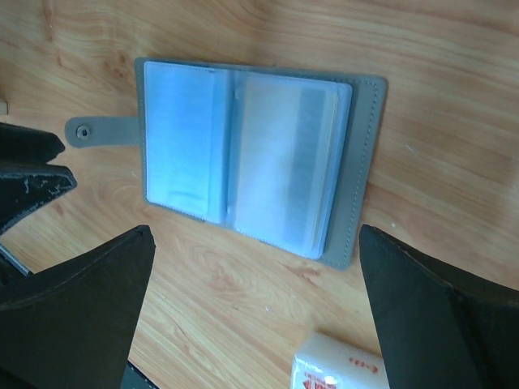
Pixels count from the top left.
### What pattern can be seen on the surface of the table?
The table has a wood grain pattern.

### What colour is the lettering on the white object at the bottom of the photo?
The lettering is red.

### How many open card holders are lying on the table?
Just one.

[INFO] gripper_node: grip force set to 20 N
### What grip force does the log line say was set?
The grip force was set to 20 N.

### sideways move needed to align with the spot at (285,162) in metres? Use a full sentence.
Lining my fingers up with the spot at (285,162) takes a sideways move of 0.021 m to the right.

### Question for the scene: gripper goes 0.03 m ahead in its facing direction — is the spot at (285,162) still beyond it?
yes

